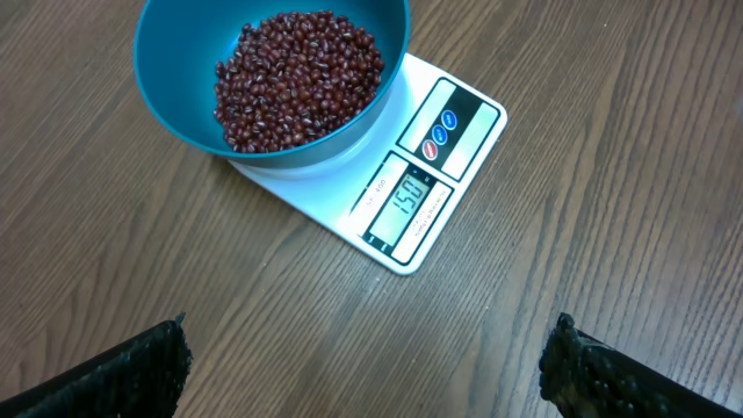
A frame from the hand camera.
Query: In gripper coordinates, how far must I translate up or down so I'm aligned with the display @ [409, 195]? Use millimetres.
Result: 40mm down
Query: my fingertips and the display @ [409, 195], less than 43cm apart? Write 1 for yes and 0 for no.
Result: 1
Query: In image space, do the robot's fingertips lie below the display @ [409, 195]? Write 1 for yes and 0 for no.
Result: 1
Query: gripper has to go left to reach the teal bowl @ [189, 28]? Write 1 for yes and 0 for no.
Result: 1
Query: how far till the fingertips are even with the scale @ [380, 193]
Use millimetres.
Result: 183mm
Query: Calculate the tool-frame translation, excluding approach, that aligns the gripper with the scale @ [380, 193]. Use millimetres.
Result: 6mm to the right; 38mm down
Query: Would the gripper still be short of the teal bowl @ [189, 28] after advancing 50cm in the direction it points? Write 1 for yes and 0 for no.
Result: 0
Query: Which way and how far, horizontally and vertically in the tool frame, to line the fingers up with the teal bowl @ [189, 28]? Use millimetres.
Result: 127mm to the left; 71mm up
